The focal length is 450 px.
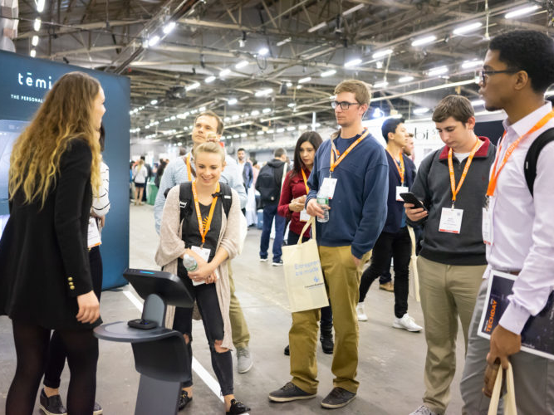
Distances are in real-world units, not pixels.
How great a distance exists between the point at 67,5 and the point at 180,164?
979 centimetres

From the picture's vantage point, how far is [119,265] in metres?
4.85

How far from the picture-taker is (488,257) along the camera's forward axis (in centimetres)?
145

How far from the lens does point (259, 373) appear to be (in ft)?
9.63

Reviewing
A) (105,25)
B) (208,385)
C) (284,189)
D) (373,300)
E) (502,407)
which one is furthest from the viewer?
(105,25)

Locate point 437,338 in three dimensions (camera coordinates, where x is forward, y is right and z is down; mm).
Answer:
(2233, 791, 646)

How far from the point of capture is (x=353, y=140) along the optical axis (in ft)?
8.15

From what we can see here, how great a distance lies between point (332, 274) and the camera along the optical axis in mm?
2443

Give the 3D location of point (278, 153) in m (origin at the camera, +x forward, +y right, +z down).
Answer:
(7.11, 0.03, -0.86)

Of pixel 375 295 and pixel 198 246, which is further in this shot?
pixel 375 295

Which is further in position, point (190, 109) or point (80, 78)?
point (190, 109)

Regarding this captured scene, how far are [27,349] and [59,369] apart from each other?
74 centimetres

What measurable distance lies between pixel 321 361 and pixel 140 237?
20.1 feet

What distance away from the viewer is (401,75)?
15.6m

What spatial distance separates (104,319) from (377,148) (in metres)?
2.80

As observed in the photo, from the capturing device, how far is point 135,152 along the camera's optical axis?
1464 inches

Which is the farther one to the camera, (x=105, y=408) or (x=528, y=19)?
(x=528, y=19)

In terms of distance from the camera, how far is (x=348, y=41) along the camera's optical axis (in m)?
11.9

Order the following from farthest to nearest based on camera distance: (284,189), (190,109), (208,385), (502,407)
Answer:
(190,109) → (284,189) → (208,385) → (502,407)

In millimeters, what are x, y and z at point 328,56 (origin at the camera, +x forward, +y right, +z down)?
(13657, 1558, -4590)

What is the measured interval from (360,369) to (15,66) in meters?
3.71

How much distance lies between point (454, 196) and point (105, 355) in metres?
2.51

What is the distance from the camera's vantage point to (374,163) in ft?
7.91
